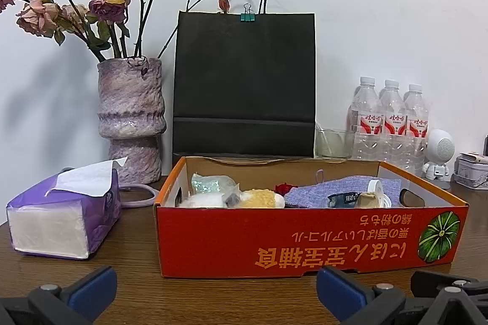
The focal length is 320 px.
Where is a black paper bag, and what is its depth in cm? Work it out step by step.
Location: (243, 77)
Edge pixels: (174, 84), (315, 86)
Apparent size = sqrt((315 - 174)^2 + (86 - 84)^2) = 141 px
Physical size ≈ 24.7 cm
Depth = focal length * physical size / apparent size = 320 * 24.7 / 141 = 56.1 cm
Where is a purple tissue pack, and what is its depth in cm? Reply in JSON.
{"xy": [56, 224], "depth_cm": 29.3}
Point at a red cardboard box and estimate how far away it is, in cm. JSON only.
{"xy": [201, 243], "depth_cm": 26.8}
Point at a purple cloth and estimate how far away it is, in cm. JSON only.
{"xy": [308, 195], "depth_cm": 38.3}
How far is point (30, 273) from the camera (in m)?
0.275
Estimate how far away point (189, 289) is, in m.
0.268
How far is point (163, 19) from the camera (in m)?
0.594
